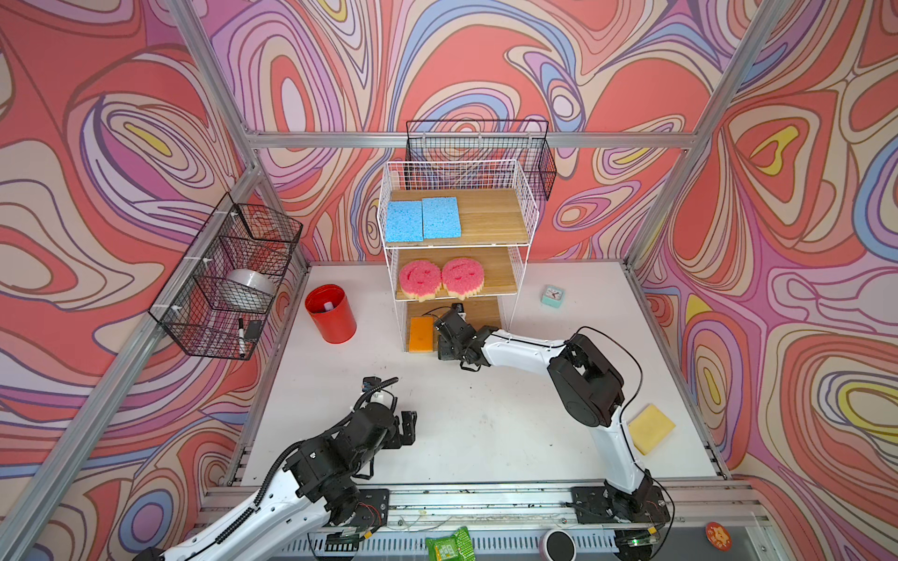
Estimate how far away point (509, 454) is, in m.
0.82
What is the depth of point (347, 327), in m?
1.05
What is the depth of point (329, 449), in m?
0.56
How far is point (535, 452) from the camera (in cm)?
82.7
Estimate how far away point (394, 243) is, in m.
0.69
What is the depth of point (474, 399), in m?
0.91
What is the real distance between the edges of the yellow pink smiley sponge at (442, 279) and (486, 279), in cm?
10.3
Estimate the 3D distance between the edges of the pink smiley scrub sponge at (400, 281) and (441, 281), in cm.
9.7
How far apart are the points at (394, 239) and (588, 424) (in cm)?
48.5
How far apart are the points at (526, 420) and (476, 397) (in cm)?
13.9
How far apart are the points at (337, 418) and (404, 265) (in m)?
0.38
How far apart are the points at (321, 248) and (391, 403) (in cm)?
75.9
